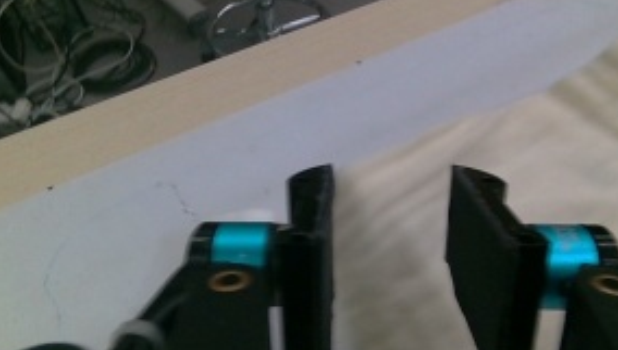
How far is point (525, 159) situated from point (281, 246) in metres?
0.221

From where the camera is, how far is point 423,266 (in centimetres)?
22.1

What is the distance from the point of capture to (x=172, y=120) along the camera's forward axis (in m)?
0.300

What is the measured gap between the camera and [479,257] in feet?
0.281

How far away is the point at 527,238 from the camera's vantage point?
74 millimetres

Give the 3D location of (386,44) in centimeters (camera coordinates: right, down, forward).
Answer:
(5.6, -9.5, 34.1)

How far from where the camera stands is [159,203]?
0.257 metres

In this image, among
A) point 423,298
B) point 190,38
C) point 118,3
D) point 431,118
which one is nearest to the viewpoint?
point 423,298

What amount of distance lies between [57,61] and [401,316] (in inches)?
58.41

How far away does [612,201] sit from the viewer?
0.237 m

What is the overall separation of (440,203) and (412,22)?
6.93 inches

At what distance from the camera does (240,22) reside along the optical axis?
1.463 meters

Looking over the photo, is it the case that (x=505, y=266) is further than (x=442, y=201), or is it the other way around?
(x=442, y=201)

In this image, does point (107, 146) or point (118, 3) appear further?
point (118, 3)

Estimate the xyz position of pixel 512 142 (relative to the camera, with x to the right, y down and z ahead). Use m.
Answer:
(0.119, -0.019, 0.267)

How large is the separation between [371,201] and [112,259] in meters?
0.132

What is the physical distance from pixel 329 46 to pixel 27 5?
4.484 ft

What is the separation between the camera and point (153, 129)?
0.296 m

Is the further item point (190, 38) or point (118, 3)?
point (118, 3)

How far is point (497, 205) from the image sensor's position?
0.087m

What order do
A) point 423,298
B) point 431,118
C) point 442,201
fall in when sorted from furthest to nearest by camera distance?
1. point 431,118
2. point 442,201
3. point 423,298

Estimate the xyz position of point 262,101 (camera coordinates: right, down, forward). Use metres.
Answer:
(-0.029, -0.047, 0.305)
